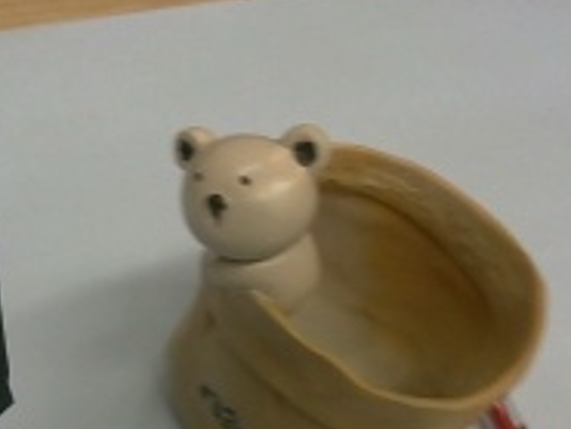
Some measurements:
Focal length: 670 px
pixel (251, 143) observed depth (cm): 13.1
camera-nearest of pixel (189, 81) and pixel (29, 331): pixel (29, 331)
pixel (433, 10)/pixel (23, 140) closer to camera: pixel (23, 140)
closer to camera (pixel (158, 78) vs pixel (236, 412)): pixel (236, 412)
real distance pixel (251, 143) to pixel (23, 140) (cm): 16.5
